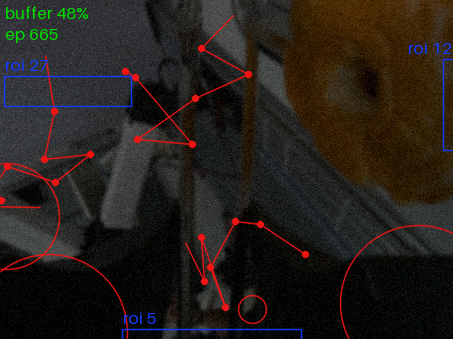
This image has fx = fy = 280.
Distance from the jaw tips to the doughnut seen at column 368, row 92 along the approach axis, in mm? 52 millimeters
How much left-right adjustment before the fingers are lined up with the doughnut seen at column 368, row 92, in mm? 86 millimeters to the right
